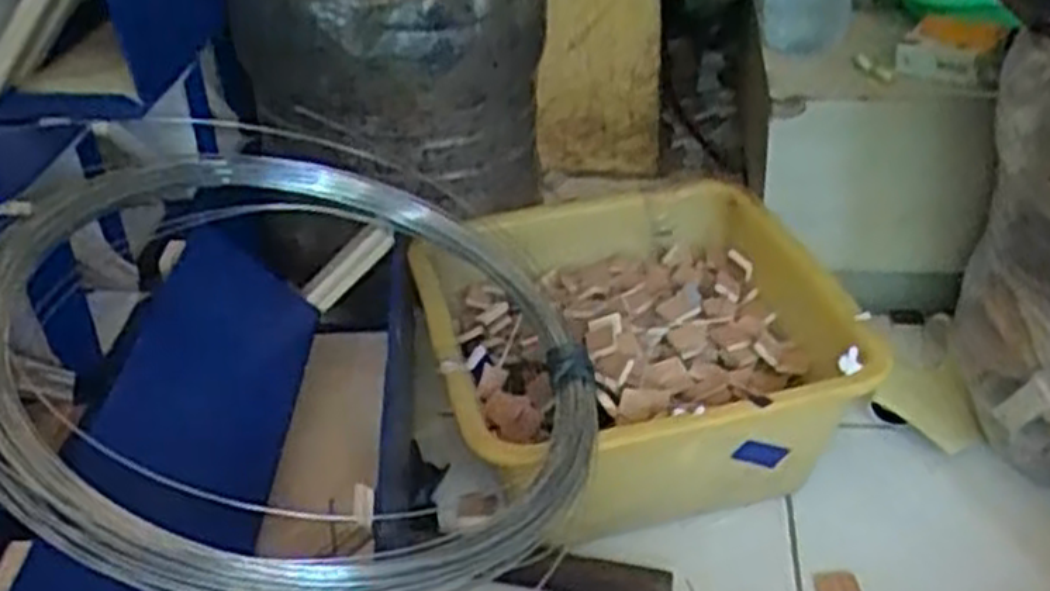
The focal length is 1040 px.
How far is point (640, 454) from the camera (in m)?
0.672
